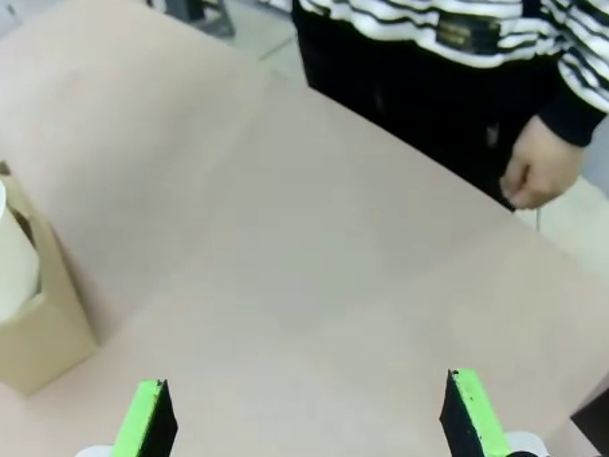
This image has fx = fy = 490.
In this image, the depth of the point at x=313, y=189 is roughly 451 millimetres.
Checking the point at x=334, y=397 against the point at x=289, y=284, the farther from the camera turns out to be the point at x=289, y=284.
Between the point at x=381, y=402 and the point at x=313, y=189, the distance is 206 millimetres.
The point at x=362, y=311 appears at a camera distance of 373 millimetres.
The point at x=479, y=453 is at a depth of 98 millimetres.
